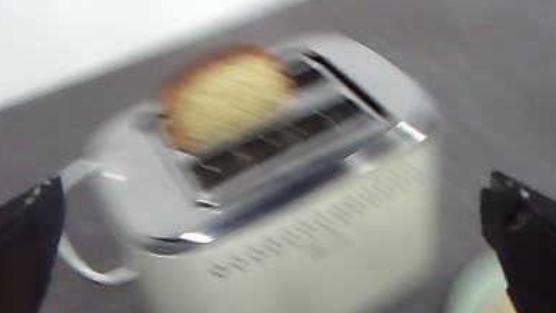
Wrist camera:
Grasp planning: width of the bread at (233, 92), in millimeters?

Approximately 65mm.

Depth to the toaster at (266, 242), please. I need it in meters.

Approximately 0.44m.

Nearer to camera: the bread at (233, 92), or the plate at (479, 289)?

The plate.

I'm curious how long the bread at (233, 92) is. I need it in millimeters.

Approximately 104mm.

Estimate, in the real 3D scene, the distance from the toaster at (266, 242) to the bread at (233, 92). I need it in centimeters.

Approximately 12cm.

